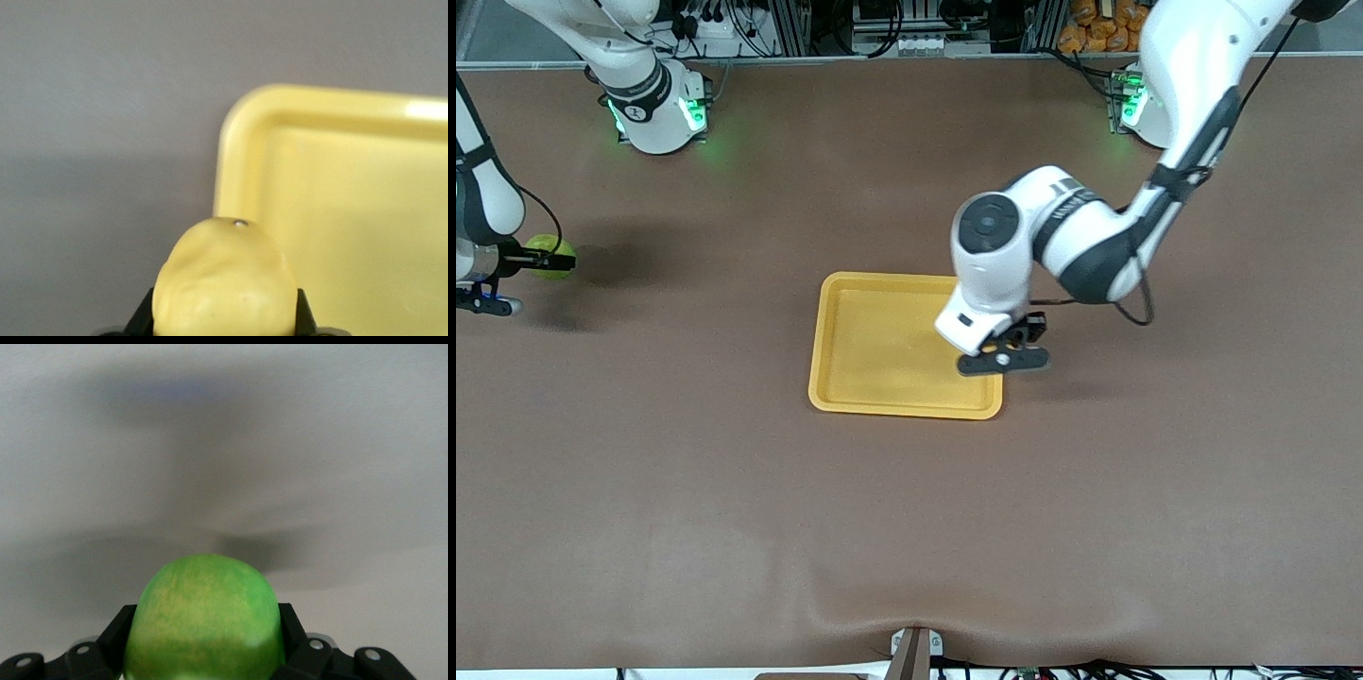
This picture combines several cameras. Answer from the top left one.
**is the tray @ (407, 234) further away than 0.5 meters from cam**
no

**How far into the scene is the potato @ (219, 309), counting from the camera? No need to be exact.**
approx. 11 centimeters

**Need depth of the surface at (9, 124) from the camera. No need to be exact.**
approx. 31 centimeters

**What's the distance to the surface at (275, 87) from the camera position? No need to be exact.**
approx. 24 centimeters

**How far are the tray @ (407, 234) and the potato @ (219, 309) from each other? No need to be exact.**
approx. 18 centimeters

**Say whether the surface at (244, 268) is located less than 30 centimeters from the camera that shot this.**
yes

